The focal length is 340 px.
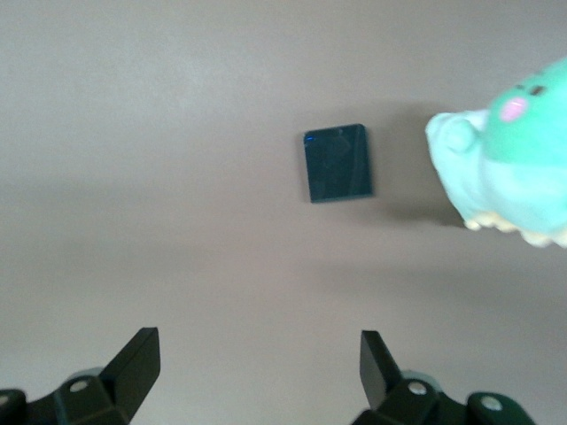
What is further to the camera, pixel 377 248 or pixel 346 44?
pixel 377 248

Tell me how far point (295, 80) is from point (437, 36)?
158 mm

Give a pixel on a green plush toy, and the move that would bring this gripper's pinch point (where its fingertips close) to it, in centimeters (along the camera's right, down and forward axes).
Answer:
[514,158], offset (17.3, -9.9, 7.8)

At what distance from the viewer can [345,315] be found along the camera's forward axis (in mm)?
443

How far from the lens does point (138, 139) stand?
422 millimetres

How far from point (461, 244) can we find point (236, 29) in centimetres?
36.1

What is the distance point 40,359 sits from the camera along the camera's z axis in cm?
50.8

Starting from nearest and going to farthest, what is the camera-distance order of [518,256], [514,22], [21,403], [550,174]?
[21,403] → [550,174] → [514,22] → [518,256]

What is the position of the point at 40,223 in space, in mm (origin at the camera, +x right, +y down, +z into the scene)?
(-332, 13, 460)

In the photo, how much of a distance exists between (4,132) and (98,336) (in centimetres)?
30.0

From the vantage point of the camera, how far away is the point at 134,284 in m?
0.466

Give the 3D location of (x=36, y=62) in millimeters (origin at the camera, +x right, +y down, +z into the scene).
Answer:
(-305, -186, 416)

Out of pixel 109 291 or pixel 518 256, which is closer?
pixel 518 256

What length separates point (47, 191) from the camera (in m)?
0.449

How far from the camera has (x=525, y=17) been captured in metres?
0.351

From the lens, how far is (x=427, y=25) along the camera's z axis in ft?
1.189

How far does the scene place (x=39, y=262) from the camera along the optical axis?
47.2 cm

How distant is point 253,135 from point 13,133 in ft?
1.029
